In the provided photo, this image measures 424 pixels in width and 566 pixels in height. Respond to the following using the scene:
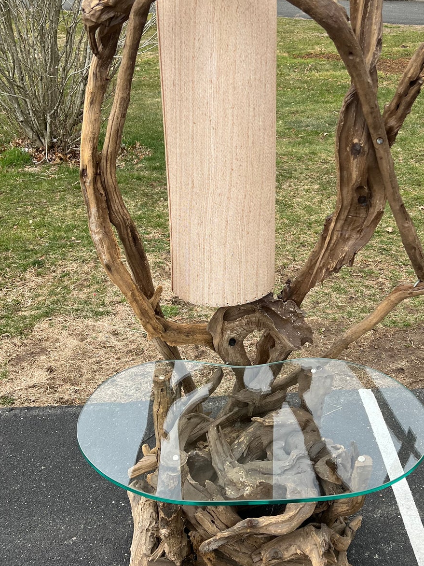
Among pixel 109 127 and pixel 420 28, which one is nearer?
pixel 109 127

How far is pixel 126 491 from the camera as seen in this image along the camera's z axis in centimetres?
329

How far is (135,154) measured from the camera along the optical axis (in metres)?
7.86

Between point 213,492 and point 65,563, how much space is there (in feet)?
2.87

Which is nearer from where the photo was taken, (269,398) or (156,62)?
(269,398)

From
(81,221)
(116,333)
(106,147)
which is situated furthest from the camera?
(81,221)

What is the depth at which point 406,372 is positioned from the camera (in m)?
4.09

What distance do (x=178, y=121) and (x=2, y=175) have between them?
18.1 ft

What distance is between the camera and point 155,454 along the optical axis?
254 centimetres

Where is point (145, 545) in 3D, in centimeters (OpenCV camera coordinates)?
(-24, 98, 269)

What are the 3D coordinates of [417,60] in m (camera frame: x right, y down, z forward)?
(0.69, -0.75, 2.23)

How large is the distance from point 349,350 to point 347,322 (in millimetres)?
312

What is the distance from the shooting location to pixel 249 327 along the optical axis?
9.00 feet

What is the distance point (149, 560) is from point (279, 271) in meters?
2.96

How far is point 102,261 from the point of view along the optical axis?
2.49 metres

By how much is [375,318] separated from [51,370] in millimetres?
2228

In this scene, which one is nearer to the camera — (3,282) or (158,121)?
(3,282)

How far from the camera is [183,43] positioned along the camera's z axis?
217 centimetres

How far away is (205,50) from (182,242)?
689 millimetres

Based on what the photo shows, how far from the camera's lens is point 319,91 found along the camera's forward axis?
431 inches

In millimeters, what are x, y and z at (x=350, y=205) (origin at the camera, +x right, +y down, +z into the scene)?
(522, -293, 2553)

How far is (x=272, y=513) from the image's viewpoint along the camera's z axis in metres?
2.78

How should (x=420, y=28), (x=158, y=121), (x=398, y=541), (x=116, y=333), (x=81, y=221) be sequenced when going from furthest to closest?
1. (x=420, y=28)
2. (x=158, y=121)
3. (x=81, y=221)
4. (x=116, y=333)
5. (x=398, y=541)
